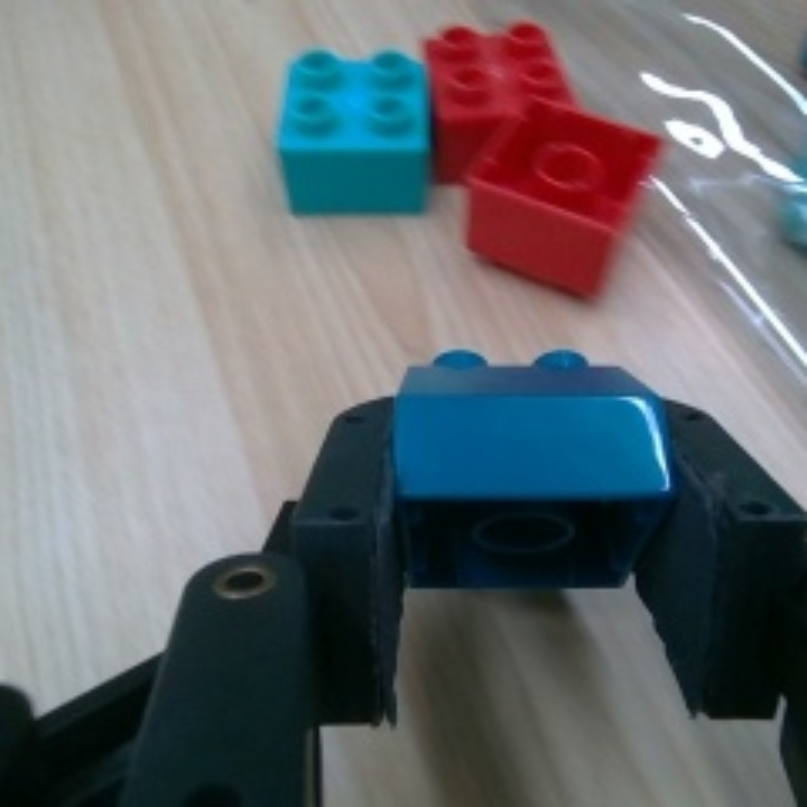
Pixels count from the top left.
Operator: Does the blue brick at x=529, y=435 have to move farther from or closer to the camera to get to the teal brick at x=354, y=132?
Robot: farther
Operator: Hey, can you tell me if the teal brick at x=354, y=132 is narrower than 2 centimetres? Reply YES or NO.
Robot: NO
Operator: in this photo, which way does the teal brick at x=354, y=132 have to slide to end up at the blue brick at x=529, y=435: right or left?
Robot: right
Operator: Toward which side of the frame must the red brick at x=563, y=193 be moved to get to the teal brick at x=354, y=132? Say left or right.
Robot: left
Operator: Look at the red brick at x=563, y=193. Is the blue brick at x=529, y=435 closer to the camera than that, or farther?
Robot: closer
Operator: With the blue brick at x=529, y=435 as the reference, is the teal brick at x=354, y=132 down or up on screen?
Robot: up
